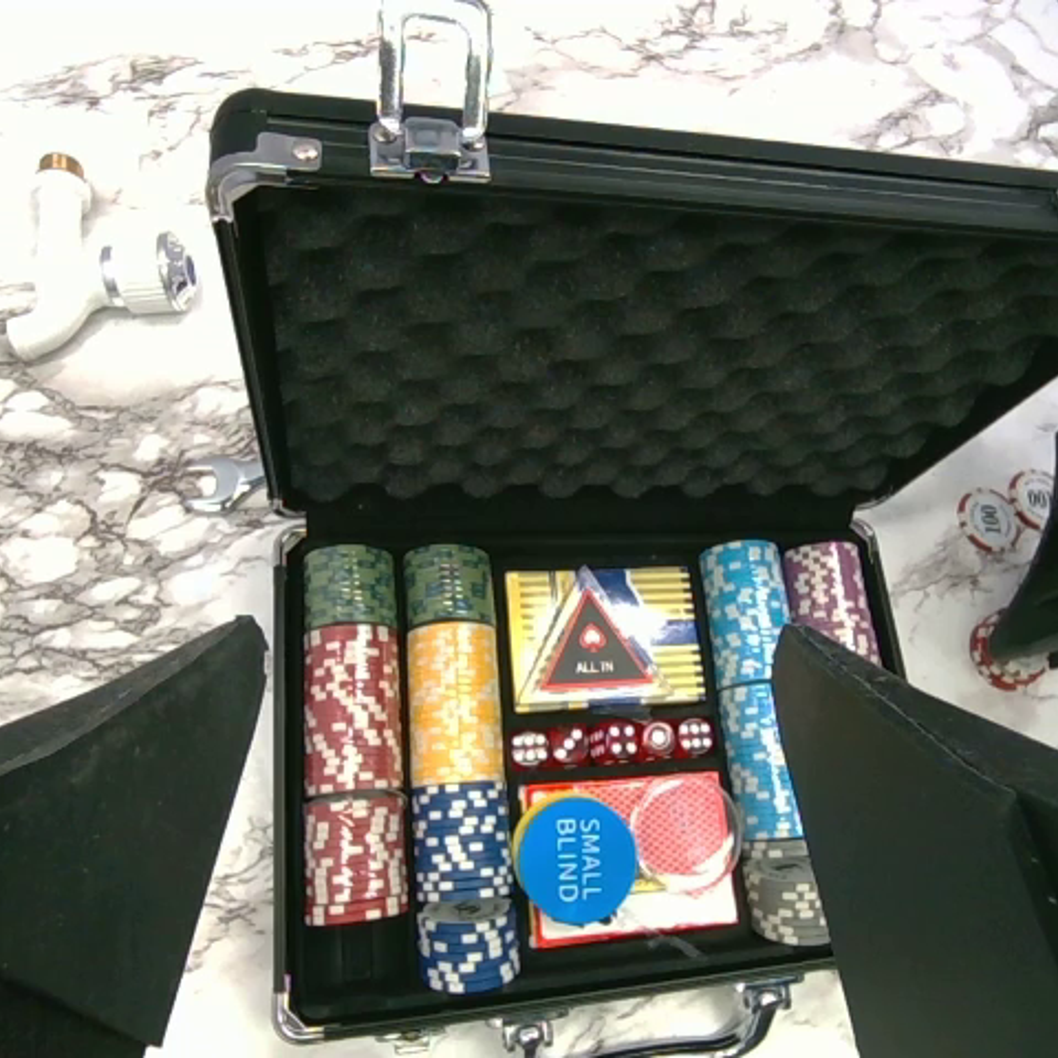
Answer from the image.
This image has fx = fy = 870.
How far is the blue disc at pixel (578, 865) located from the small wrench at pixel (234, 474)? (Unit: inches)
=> 9.5 in
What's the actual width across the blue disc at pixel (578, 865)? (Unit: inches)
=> 1.9 in
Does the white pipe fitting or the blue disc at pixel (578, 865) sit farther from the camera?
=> the white pipe fitting
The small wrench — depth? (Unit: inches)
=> 16.4 in
